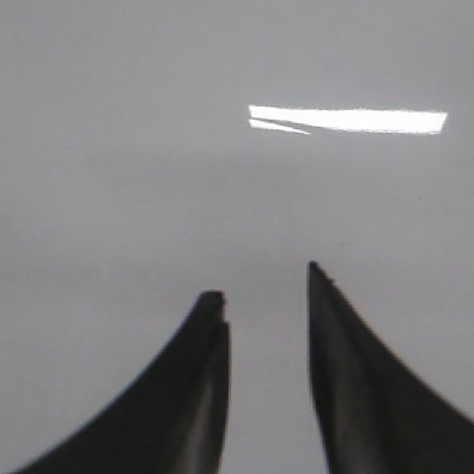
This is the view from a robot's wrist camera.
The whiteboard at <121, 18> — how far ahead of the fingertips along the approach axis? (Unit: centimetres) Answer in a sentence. The fingertips would draw even with the whiteboard at <121, 18> after a forward move of 28.3 cm.
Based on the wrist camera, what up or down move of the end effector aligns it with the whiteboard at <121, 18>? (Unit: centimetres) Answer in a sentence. Seen from the wrist camera, the whiteboard at <121, 18> sits off the gripper axis vertically, at 3.1 cm up.
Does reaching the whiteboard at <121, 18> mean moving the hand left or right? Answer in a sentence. In this image, the whiteboard at <121, 18> sits on the gripper's left.
